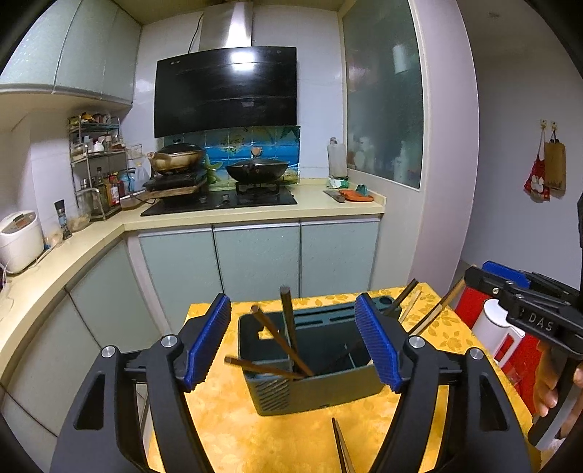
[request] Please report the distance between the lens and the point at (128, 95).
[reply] 36.5 inches
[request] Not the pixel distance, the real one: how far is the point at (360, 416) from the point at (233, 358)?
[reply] 10.4 inches
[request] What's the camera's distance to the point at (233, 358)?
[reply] 5.9 inches
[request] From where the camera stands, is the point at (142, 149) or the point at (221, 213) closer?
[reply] The point at (221, 213)
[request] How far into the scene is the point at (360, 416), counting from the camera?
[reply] 10.2 inches
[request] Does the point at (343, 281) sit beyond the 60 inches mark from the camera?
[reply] No
